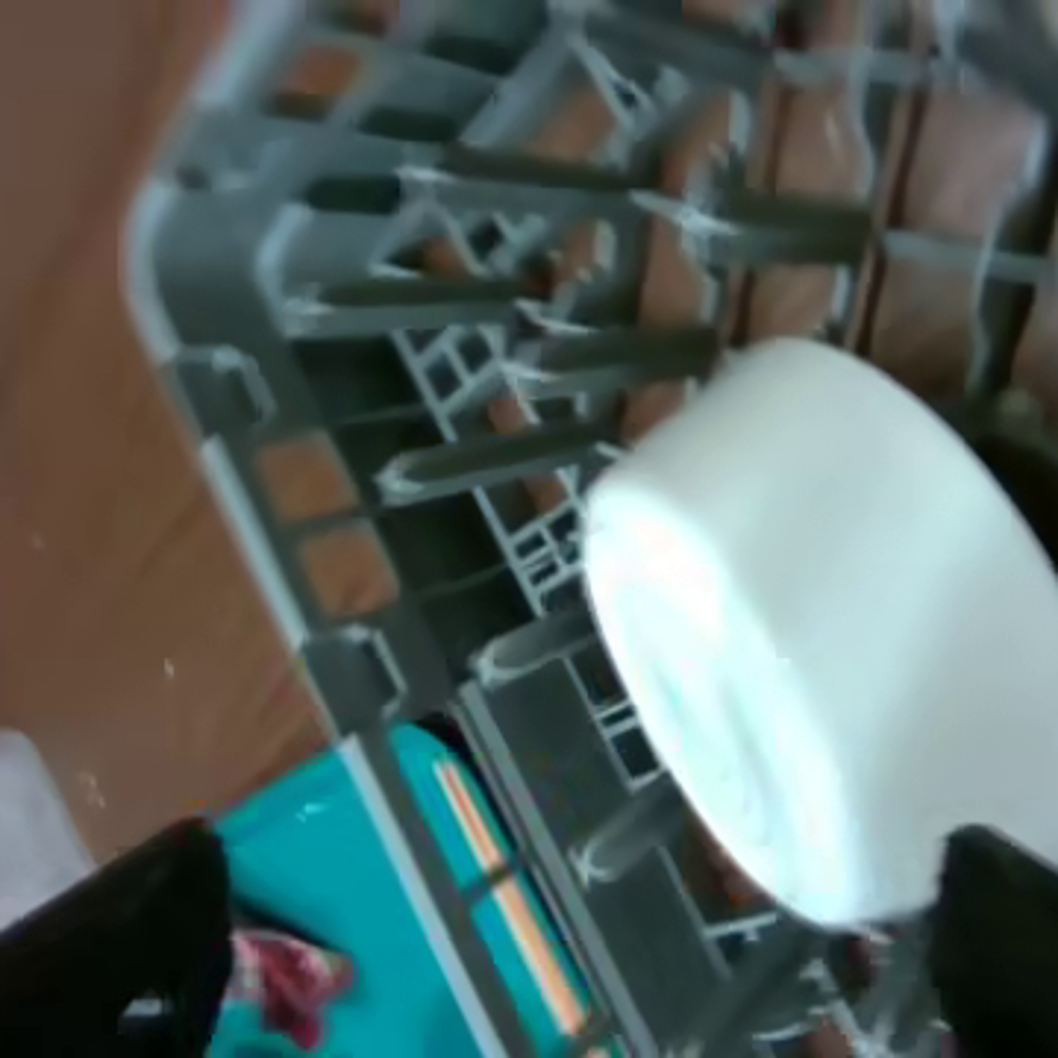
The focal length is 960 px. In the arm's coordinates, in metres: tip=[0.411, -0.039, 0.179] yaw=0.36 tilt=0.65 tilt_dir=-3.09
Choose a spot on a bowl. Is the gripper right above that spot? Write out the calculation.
Bowl: pixel (853, 636)
Going straight down, the gripper lands at: (831, 671)
Error right in the picture ≈ 0.002 m
Error up in the picture ≈ 0.006 m
Picture right, in the arm's axes = (cos(yaw), sin(yaw)) = (cos(0.36), sin(0.36)) = (0.936, 0.352)
Picture up, in the arm's axes = (-sin(yaw), cos(yaw)) = (-0.352, 0.936)
Move = error right × picture right + error up × picture up = 0.002 × (0.936, 0.352) + 0.006 × (-0.352, 0.936) = (0.000, 0.006) m
Goal = tip + move = (0.411, -0.039) + (0.000, 0.006) = (0.411, -0.033) m
Distance to move = √(0.000² + 0.006²) = 0.006 m
Lined up (within 0.02 m)? 0.006 < 0.02, so yes
